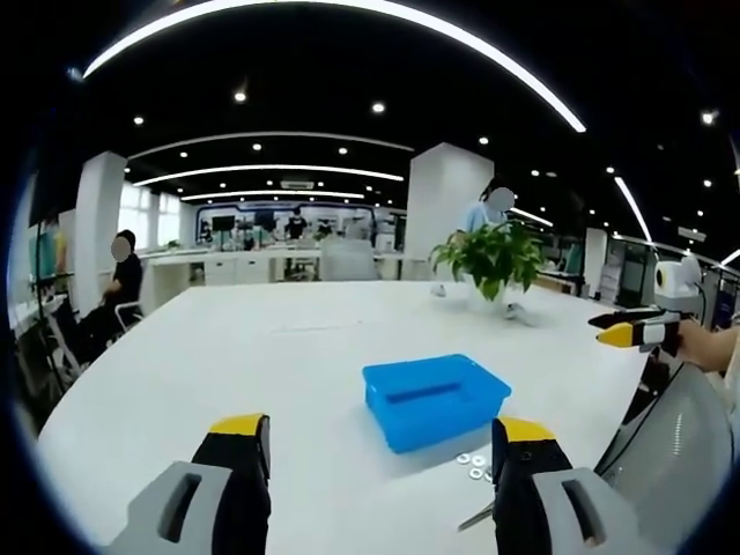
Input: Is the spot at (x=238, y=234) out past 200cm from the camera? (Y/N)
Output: Y
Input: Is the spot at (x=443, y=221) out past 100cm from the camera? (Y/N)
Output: Y
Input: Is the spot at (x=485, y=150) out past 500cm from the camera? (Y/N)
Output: N
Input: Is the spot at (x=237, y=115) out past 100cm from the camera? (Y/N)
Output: Y
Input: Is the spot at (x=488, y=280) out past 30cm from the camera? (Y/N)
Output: Y
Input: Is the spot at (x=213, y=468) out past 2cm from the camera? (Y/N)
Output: Y
